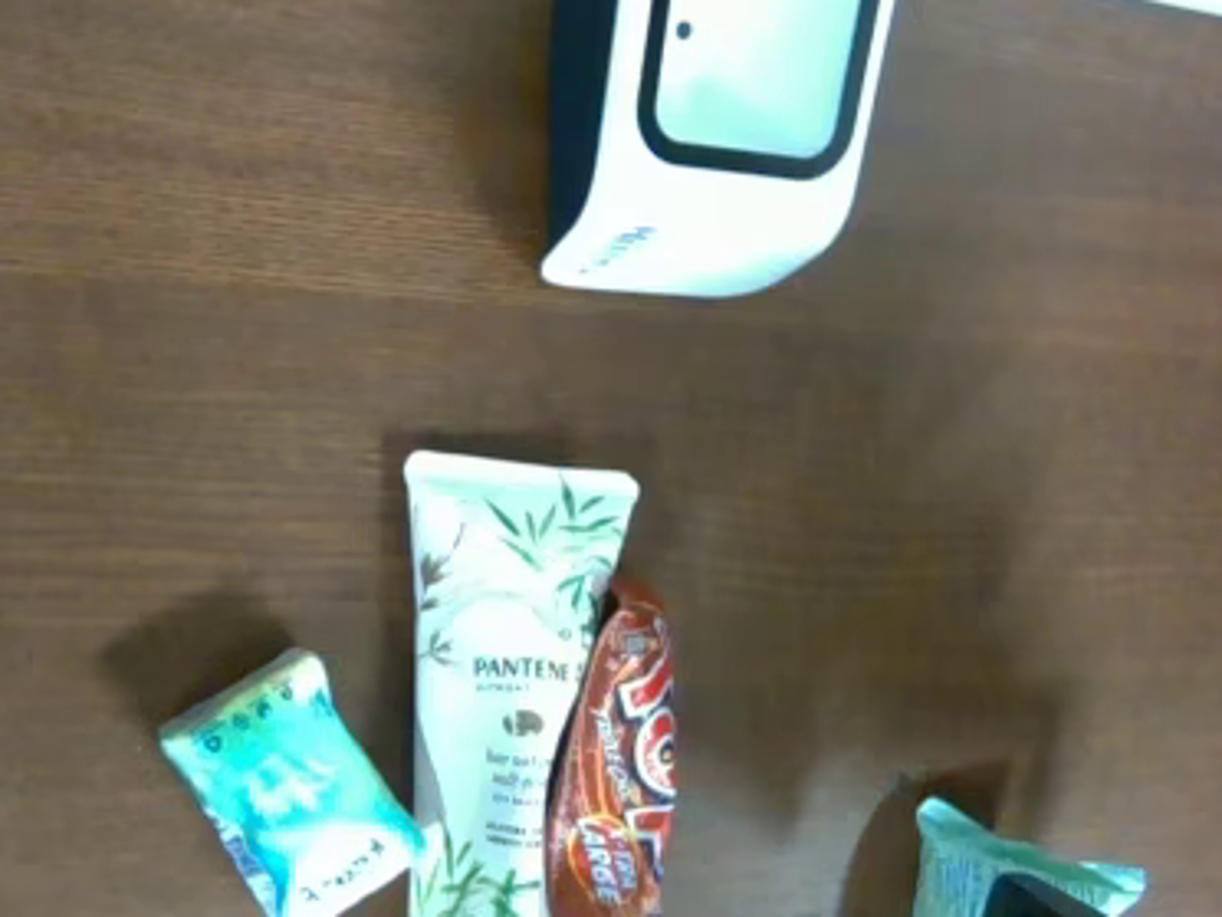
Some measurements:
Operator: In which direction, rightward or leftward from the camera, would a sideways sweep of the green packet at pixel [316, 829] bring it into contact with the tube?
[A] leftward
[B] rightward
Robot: [B]
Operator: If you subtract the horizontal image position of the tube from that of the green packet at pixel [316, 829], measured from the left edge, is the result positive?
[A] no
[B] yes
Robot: [A]
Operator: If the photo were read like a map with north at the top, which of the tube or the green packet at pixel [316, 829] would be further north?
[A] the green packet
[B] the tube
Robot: [B]
